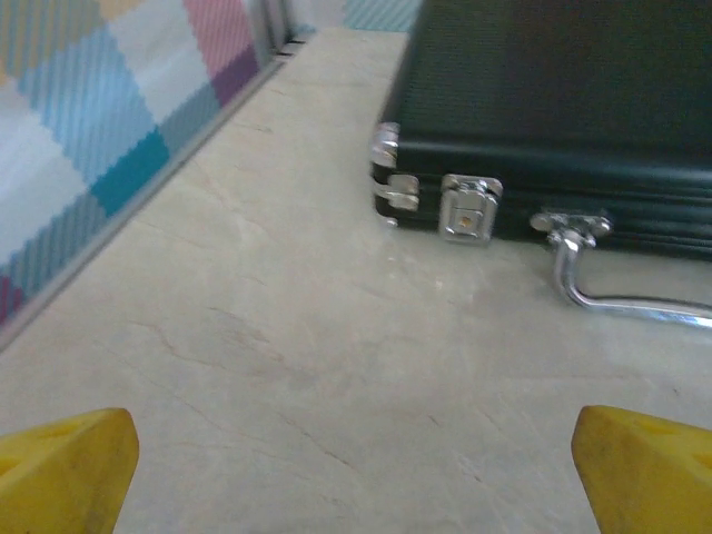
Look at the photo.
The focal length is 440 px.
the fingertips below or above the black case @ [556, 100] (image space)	Below
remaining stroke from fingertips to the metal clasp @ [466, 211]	13.9 centimetres
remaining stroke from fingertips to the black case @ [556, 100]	16.0 centimetres
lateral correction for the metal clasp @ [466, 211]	Right
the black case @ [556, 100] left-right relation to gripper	Right
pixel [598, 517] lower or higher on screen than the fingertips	Lower
